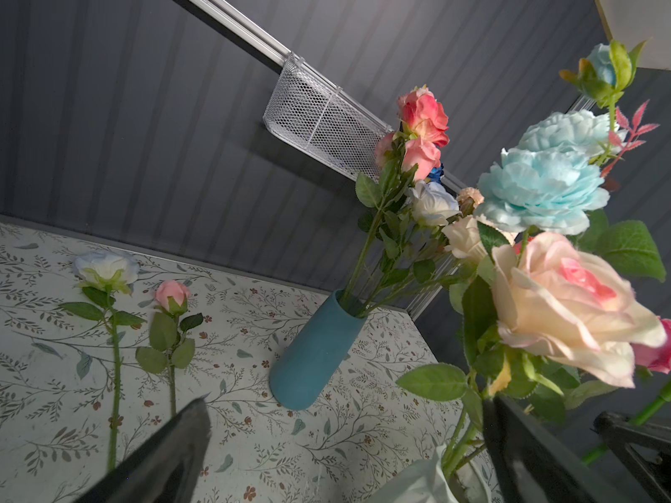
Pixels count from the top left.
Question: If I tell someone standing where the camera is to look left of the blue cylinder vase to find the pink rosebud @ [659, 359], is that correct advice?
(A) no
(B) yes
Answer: (A) no

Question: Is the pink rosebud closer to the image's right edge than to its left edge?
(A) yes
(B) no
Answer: (A) yes

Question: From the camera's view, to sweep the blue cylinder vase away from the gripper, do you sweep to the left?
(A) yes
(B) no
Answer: (A) yes

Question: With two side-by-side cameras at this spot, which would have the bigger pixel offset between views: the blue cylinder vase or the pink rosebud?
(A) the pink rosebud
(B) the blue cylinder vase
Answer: (A) the pink rosebud

